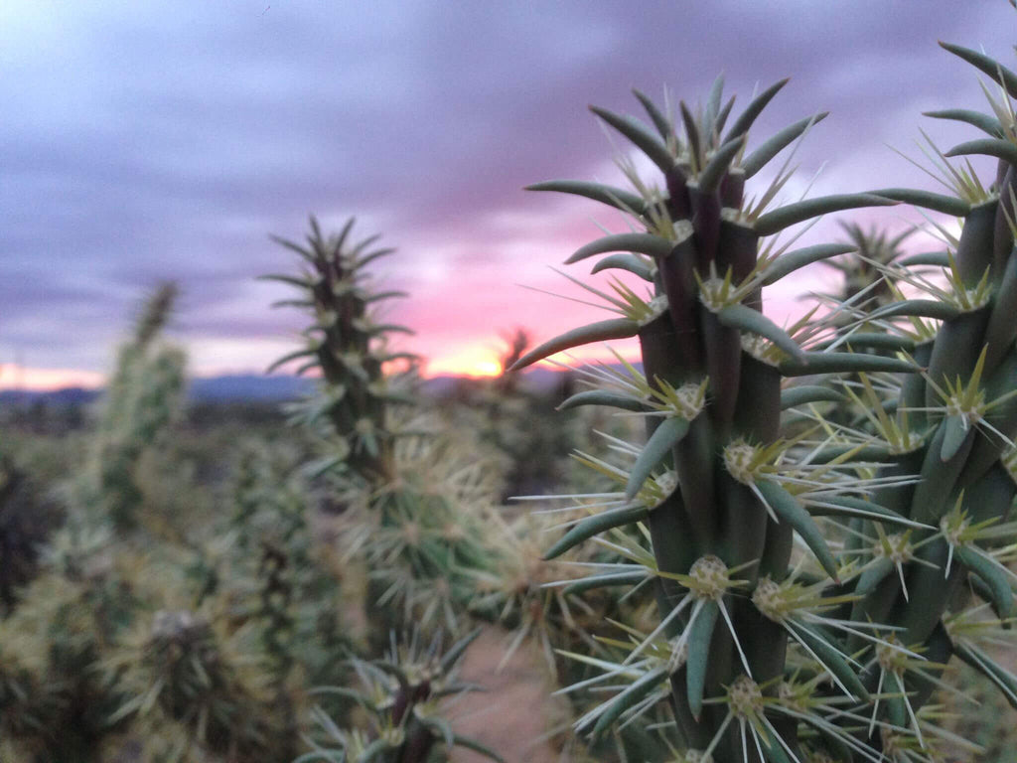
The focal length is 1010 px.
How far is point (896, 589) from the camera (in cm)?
26.8
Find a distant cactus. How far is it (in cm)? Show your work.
Pixel: (135, 410)
Edge pixels: (109, 516), (168, 284)
Apparent size = √((168 − 109)² + (516 − 284)²) = 239 px
Real size ≈ 16.6 cm
Depth = focal length × real size ÷ apparent size = 1010 × 16.6 ÷ 239 = 70.2 cm
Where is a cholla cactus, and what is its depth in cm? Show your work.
Pixel: (347, 349)
Edge pixels: (312, 217), (369, 479)
Apparent size = √((369 − 312)² + (479 − 217)²) = 268 px
Real size ≈ 10.9 cm
Depth = focal length × real size ÷ apparent size = 1010 × 10.9 ÷ 268 = 41.1 cm
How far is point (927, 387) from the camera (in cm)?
26.9
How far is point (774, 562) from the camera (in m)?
0.25
